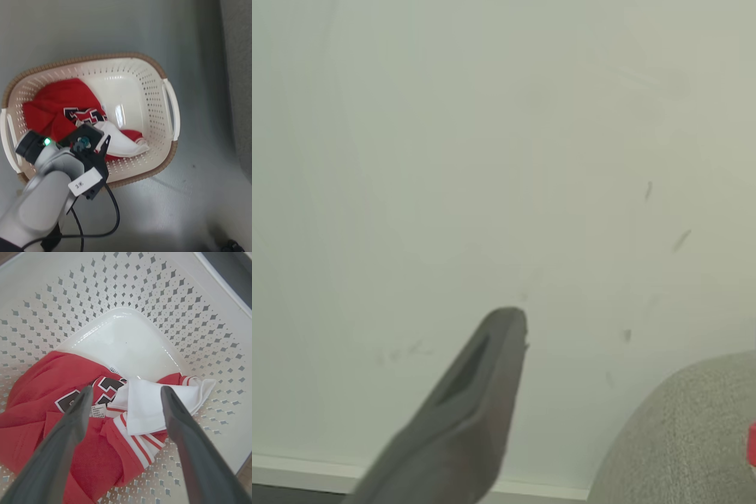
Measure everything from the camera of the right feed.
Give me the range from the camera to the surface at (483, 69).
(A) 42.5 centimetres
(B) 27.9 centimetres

(A) 42.5 centimetres

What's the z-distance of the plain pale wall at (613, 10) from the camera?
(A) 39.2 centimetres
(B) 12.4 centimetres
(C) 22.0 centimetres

(A) 39.2 centimetres

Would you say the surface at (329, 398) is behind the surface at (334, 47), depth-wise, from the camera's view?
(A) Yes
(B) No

(A) Yes

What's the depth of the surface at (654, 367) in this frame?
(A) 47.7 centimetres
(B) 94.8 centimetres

(A) 47.7 centimetres

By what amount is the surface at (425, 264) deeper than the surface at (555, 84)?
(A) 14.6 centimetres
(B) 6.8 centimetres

(B) 6.8 centimetres

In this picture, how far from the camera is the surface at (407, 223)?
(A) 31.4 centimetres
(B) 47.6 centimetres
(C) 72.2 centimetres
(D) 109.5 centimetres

(B) 47.6 centimetres

